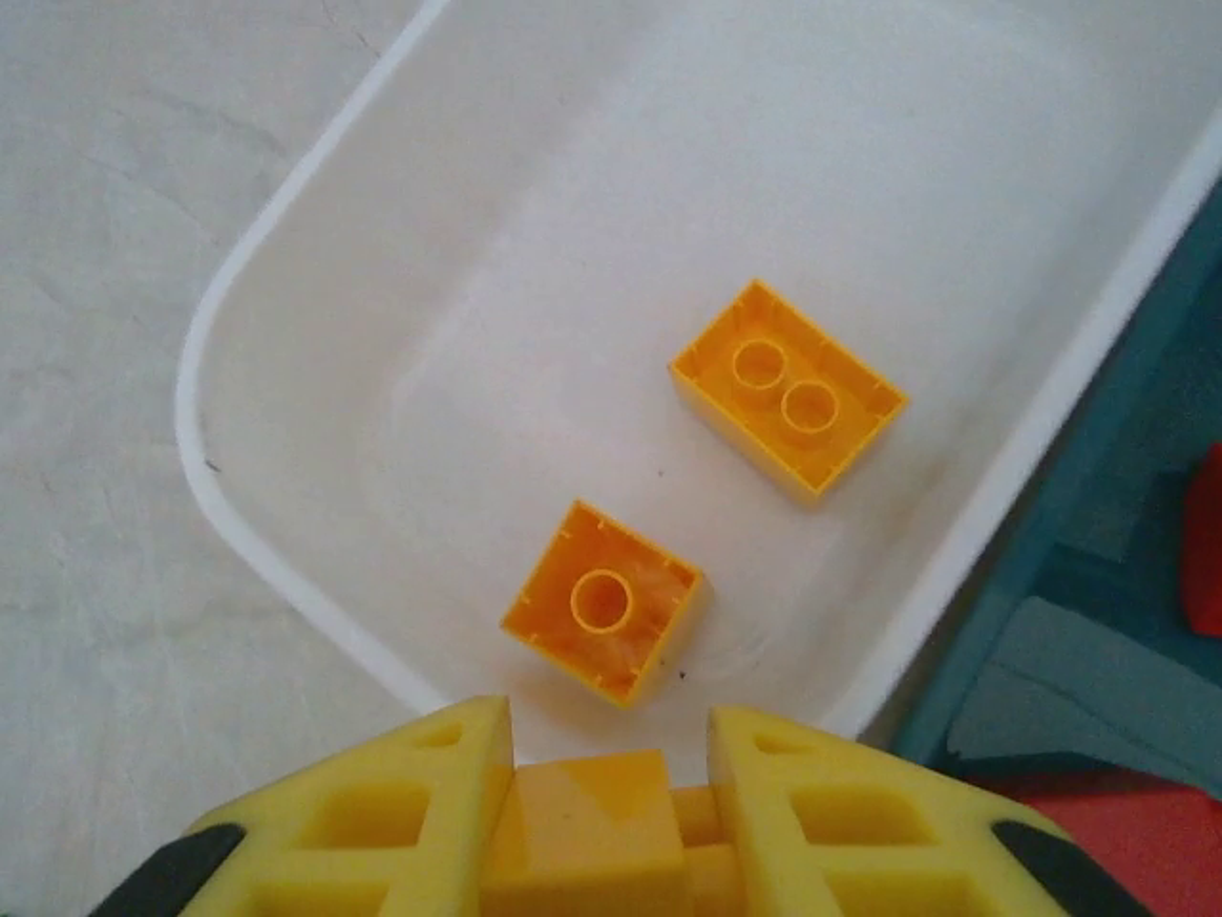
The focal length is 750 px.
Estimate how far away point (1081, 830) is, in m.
0.136
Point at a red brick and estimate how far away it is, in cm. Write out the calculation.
Location: (1203, 554)
Endpoints: (1200, 467), (1200, 633)
Size in pixels = 633 − 467 = 166 px
Real size ≈ 3.8 cm
Depth = focal length × real size ÷ size in pixels = 750 × 3.8 ÷ 166 = 17.2 cm
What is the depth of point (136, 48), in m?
0.288
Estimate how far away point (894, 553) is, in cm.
17.7
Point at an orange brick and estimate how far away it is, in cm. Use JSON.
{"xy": [583, 831], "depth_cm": 7.1}
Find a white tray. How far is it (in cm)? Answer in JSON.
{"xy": [285, 287], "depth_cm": 17.7}
